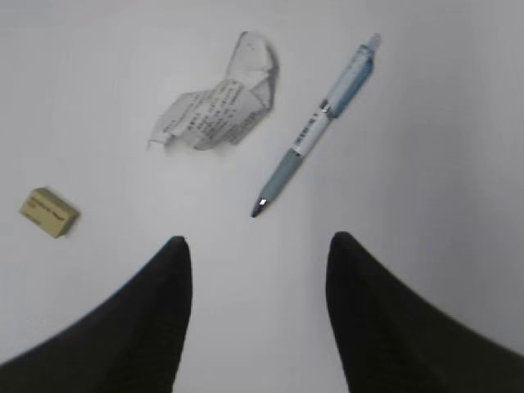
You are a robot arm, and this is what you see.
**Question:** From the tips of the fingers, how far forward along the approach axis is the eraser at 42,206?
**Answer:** 14.8 cm

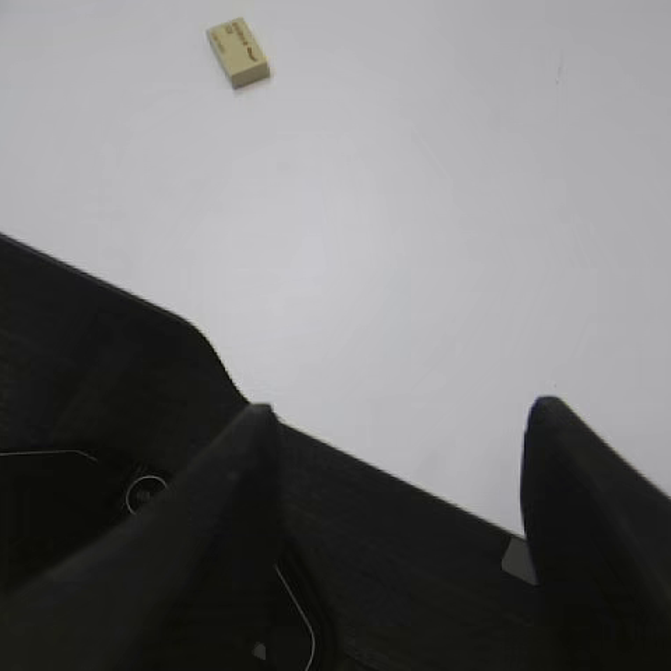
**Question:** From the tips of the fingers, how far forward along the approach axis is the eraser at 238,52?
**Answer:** 27.9 cm

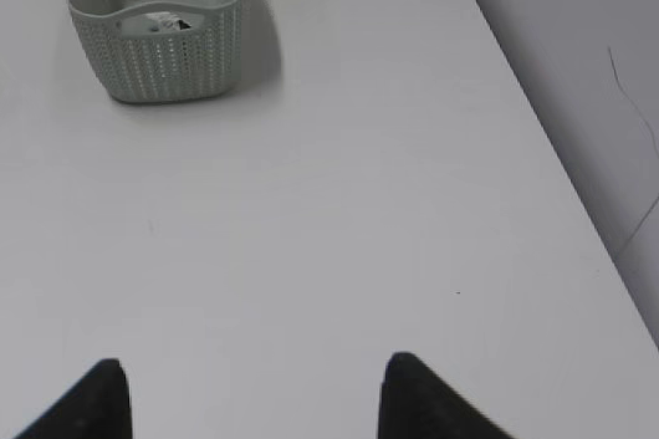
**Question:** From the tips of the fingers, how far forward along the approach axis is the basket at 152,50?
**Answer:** 42.1 cm

